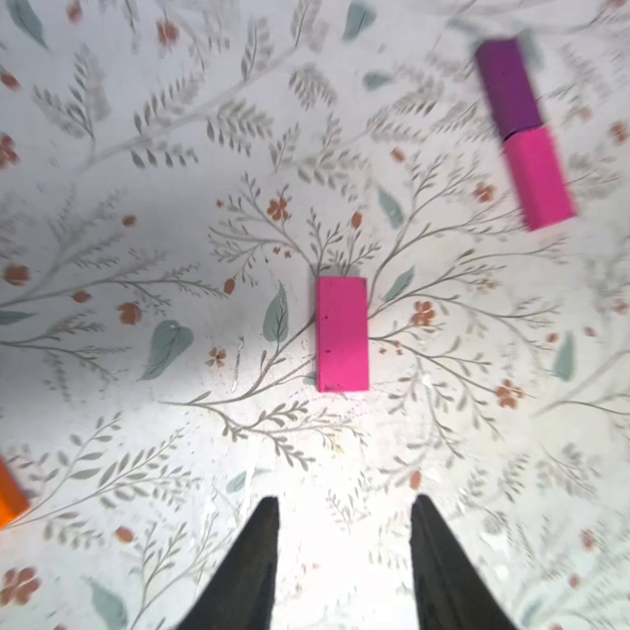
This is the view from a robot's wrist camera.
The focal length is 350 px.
Counting objects from the left edge of the photo, would the pink block located at <344, 346> be counted before the purple block located at <497, 55>?
A. yes
B. no
Answer: A. yes
Nudge the pink block located at <344, 346> a little rightward in the picture: are the purple block located at <497, 55> and the pink block located at <344, 346> then closer together or further apart?
A. closer together
B. further apart
Answer: A. closer together
